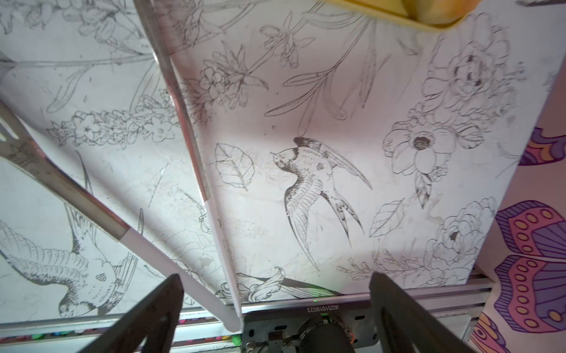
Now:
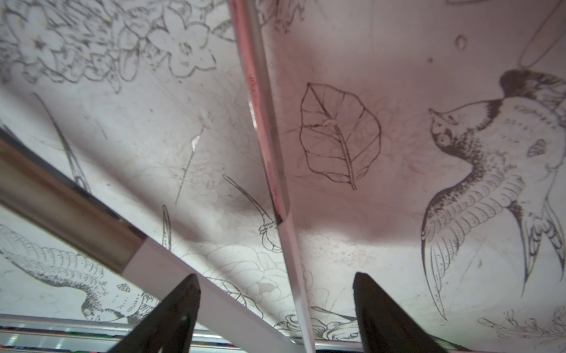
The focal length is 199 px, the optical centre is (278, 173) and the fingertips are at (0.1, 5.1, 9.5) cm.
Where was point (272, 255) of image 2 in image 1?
[208, 236]
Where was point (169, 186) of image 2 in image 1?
[145, 196]
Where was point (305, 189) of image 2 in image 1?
[222, 192]
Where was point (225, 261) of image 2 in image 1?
[178, 244]
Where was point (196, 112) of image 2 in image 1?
[164, 157]
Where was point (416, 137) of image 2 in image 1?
[268, 164]
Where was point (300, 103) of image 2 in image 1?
[214, 151]
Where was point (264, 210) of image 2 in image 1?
[201, 206]
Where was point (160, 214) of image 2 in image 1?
[138, 214]
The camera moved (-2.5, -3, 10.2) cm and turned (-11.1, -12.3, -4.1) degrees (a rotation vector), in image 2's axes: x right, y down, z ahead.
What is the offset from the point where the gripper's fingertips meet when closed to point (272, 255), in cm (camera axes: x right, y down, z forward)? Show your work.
Same point in image 1: (208, 236)
Lens distortion: small
Without the rotation = (208, 236) rotated by (11.1, 12.3, 4.1) degrees = (252, 190)
Disparity in y = 190 - 255 = -65 px
Pixels from centre = 190 - 173 = 17 px
Depth = (focal length · move down - pixels from centre · move ahead) / disparity = (199 · (-3) - 17 · 10.2) / (-65) = (-597 - 173.4) / (-65) = -770.4 / (-65) = 11.9 cm
Right of the camera ≈ -0.3 cm
Down from the camera ≈ 4.6 cm
Offset = (right, down, depth) - fingertips = (-0.3, 4.6, 11.9) - (0.1, 5.1, 9.5) = (-0.4, -0.5, 2.4) cm
Is that point where the fingertips would close? no
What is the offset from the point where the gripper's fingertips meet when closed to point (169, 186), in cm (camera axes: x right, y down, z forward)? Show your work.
Same point in image 1: (145, 196)
Lens distortion: small
Without the rotation = (145, 196) rotated by (11.1, 12.3, 4.1) degrees = (200, 150)
Disparity in y = 150 - 186 = -36 px
Pixels from centre = 150 - 173 = -23 px
Depth = (focal length · move down - pixels from centre · move ahead) / disparity = (199 · (-3) - (-23) · 10.2) / (-36) = (-597 - (-234.6)) / (-36) = -362.4 / (-36) = 10.1 cm
Right of the camera = (x - centre x) · depth / focal length = (169 - 278) · 10.1 / 199 = -5.5 cm
Down from the camera = (y - centre y) · depth / focal length = (186 - 173) · 10.1 / 199 = 0.7 cm
Offset = (right, down, depth) - fingertips = (-5.5, 0.7, 10.1) - (0.1, 5.1, 9.5) = (-5.6, -4.4, 0.6) cm
Is that point where the fingertips would close? no
